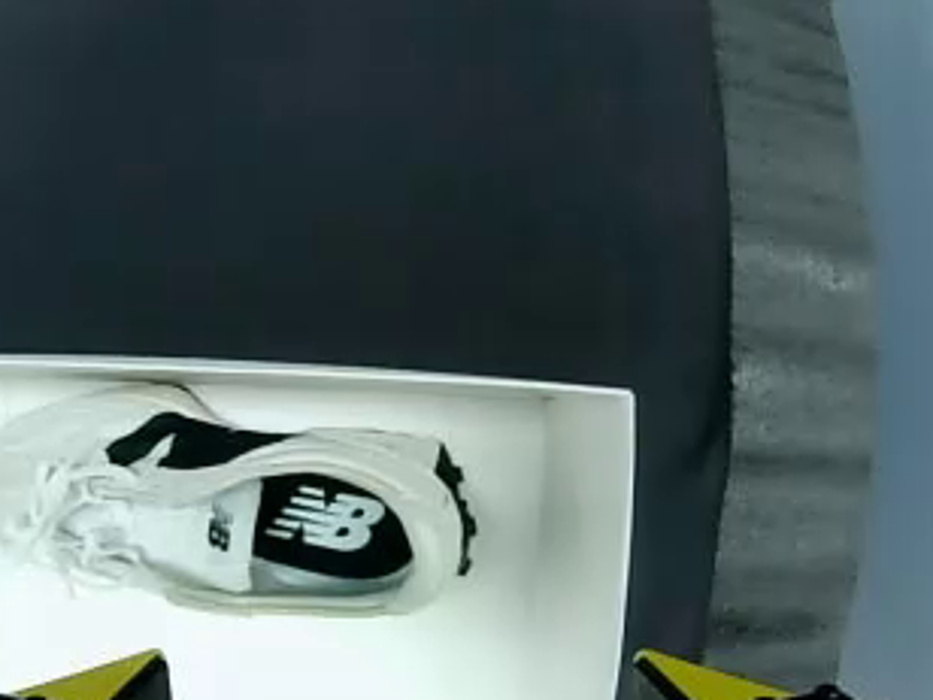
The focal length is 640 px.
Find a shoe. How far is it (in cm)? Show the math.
Position in the image: (122, 483)
Opposite edges: (201, 608), (238, 427)
Size in pixels = √((238 − 201)² + (608 − 427)²) = 185 px
Physical size ≈ 9.0 cm
Distance from the camera = focal length × physical size / size in pixels = 640 × 9.0 / 185 = 31.1 cm
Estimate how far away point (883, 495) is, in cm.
35.8
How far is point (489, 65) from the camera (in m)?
0.359
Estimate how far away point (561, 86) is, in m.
0.358
